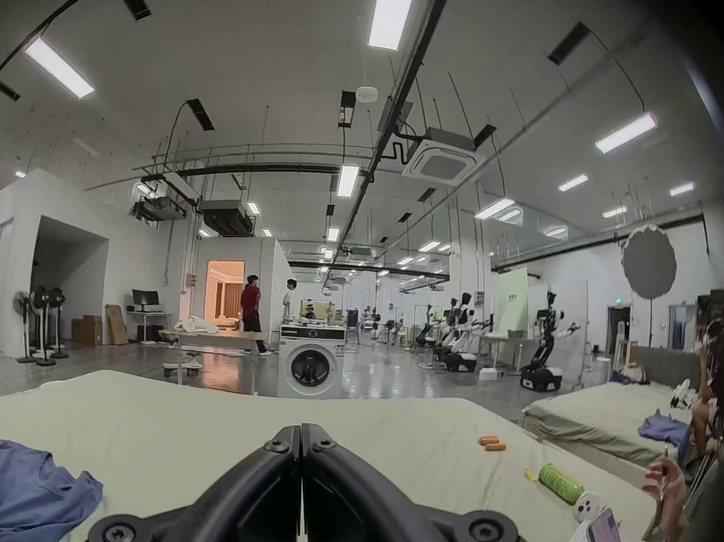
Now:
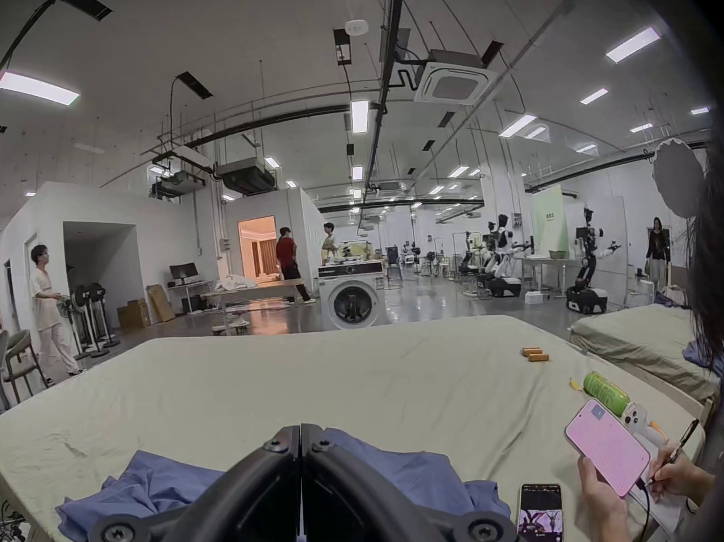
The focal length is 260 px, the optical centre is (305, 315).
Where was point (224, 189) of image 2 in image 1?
[203, 225]
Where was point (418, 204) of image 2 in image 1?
[385, 272]
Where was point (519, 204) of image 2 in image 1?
[483, 282]
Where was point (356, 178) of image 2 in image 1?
[331, 238]
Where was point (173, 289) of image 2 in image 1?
[131, 313]
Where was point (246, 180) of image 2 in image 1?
[226, 221]
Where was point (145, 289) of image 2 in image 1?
[103, 307]
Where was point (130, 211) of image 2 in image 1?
[107, 223]
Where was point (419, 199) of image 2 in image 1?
[387, 267]
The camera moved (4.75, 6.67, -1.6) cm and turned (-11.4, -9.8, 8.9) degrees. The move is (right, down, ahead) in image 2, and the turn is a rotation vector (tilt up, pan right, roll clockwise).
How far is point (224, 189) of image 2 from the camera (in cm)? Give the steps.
Match in image 1: (203, 225)
Lens distortion: too large to triangulate
Depth by eye ≈ 719.8 cm
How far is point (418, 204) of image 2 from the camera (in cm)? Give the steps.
Match in image 1: (385, 272)
Lens distortion: too large to triangulate
Depth by eye ≈ 735.5 cm
